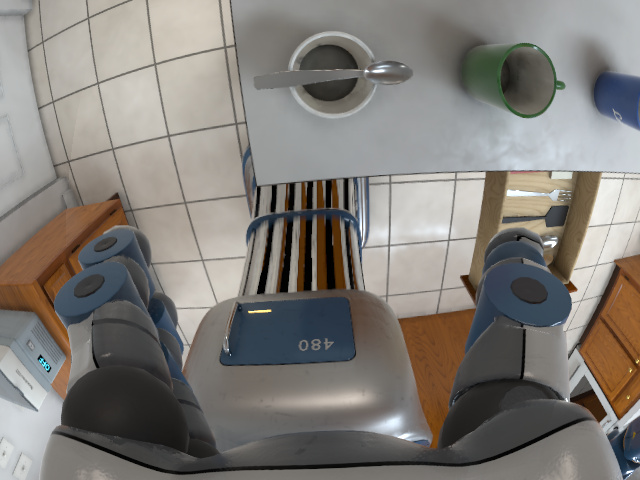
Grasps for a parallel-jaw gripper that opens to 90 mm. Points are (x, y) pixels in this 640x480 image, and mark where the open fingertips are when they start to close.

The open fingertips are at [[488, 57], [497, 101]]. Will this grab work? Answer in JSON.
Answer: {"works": false, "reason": "too_narrow"}

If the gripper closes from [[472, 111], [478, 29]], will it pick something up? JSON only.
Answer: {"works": false, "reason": "slips"}

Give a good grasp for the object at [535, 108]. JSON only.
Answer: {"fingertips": [[510, 116], [515, 38]]}

